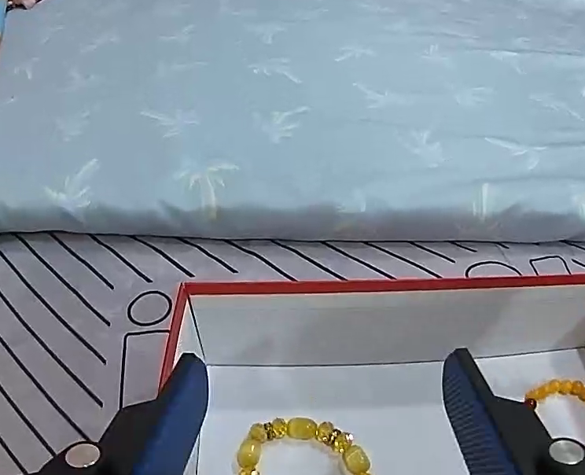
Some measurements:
What depth does the camera see the spot at pixel 106,411 at? Reply in plain English. From the viewpoint of this photo, the spot at pixel 106,411 is 221 mm away.
How far off is the folded light-blue quilt seen at 385,98 from the spot at pixel 423,71? Reply in plain English. In the real scene, the spot at pixel 423,71 and the folded light-blue quilt seen at 385,98 are separated by 80 mm, point to point.
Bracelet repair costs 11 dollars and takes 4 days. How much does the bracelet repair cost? 11 dollars.
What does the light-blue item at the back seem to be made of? It seems to be made of soft fabric.
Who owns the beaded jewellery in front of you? I can't tell who owns it from the photo.
More than 300 mm between the camera and the folded light-blue quilt seen at 385,98? Return a boolean. True
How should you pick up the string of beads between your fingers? Gently, without pulling on the string.
